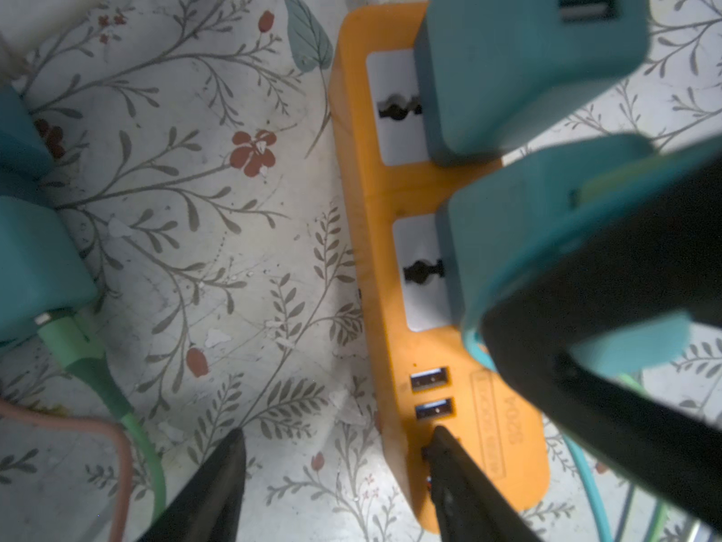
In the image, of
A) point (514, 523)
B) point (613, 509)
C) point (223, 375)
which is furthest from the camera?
point (613, 509)

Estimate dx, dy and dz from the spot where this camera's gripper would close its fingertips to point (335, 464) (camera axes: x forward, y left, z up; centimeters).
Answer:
(2.6, 0.2, -2.2)

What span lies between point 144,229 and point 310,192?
64 mm

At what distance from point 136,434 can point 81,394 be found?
0.03 meters

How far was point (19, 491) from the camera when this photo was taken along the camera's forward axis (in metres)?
0.10

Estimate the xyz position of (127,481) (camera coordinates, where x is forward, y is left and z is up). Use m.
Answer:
(0.102, 0.084, -0.071)

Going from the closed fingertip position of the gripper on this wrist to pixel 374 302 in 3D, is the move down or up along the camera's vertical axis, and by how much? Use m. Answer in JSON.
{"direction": "up", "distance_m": 0.041}

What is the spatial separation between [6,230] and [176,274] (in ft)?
0.15

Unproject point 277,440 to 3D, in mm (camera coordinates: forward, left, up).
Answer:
(117, 33, -62)

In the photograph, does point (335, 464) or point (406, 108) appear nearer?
point (406, 108)

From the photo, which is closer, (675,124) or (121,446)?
(121,446)

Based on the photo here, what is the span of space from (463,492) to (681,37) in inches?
8.53

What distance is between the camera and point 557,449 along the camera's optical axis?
5.60 inches

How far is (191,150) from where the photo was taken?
0.11m

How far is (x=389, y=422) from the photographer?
10.7 centimetres

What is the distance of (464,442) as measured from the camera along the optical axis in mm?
97

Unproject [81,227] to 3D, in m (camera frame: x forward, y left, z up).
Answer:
(0.103, 0.103, 0.015)

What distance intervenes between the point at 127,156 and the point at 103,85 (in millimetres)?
26

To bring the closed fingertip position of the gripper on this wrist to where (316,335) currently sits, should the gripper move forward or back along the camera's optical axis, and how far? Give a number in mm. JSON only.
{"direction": "forward", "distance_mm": 25}

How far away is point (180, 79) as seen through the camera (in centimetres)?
11.0

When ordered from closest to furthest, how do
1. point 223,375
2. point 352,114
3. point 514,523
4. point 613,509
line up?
1. point 514,523
2. point 352,114
3. point 223,375
4. point 613,509

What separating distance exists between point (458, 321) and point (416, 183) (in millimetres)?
39

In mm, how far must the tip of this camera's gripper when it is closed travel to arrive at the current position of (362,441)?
33

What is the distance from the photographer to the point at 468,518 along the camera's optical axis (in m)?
0.07

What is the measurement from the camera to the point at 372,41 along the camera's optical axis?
0.09 metres

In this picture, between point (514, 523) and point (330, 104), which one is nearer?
point (514, 523)

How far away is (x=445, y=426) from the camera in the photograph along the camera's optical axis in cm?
9.6
